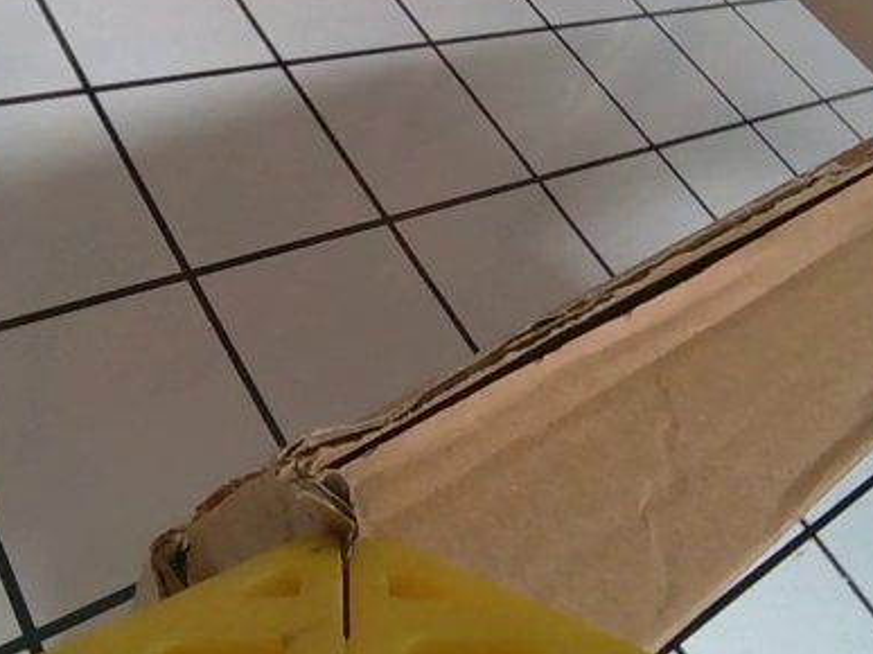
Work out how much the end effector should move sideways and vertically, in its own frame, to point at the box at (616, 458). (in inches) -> 1.8 in right; 0.8 in down.
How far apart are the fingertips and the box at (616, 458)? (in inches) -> 2.7 in.
